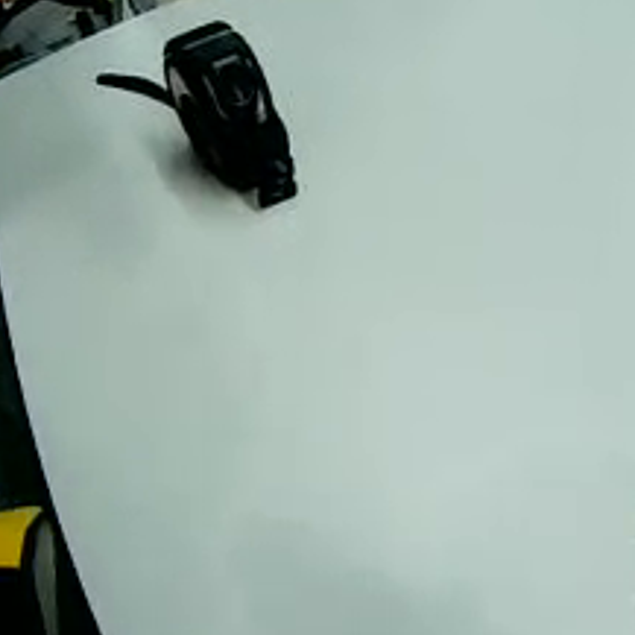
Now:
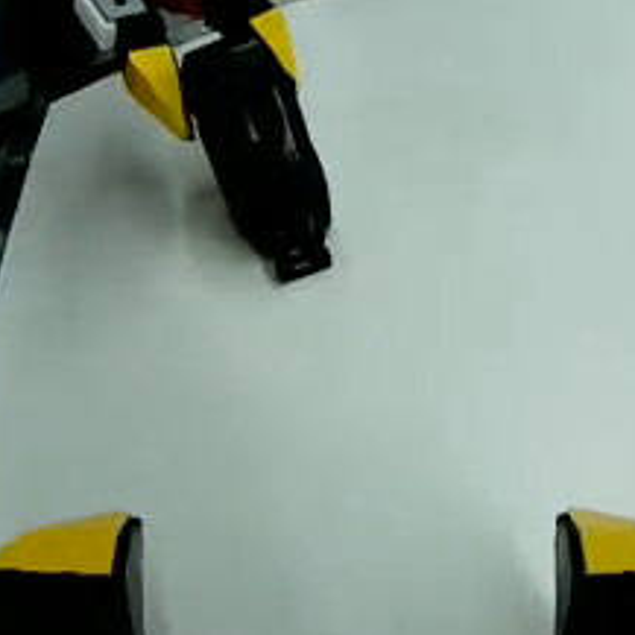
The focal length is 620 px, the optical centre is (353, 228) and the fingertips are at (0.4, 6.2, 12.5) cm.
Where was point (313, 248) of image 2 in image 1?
[282, 181]
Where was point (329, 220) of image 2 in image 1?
[291, 162]
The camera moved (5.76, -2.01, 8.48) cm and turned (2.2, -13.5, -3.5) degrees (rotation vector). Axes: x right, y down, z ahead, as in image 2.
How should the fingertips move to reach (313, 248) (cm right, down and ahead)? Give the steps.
In image 1: (282, 181)
Lens distortion: small
With the camera's turn undone = (282, 181) rotated by (-2.2, 13.5, 3.5) degrees = (431, 205)
Disparity in x = 431 - 313 = 118 px
Pixels from centre = 431 - 353 = 78 px
Depth = (focal length * move right - pixels from centre * move ahead) / disparity = (620 * 5.76 - 78 * 8.48) / 118 = (3571.2 - 661.44) / 118 = 2909.76 / 118 = 24.7 cm
Right of the camera = (x - centre x) * depth / focal length = (313 - 353) * 24.7 / 620 = -1.6 cm
Down from the camera = (y - centre y) * depth / focal length = (248 - 228) * 24.7 / 620 = 0.8 cm
From the fingertips = (right, down, depth) - fingertips = (-1.6, 0.8, 24.7) - (0.4, 6.2, 12.5) = (-2.0, -5.4, 12.2) cm
Between the fingers? no
